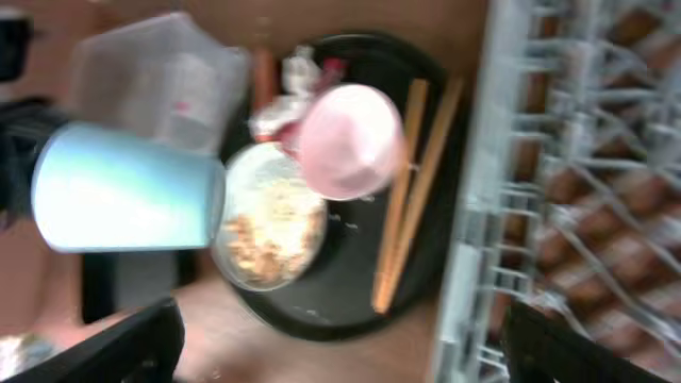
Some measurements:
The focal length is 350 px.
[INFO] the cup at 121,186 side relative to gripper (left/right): Left.
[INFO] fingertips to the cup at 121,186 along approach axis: 12.1 centimeters.
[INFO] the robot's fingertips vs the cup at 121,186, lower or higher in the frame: Lower.
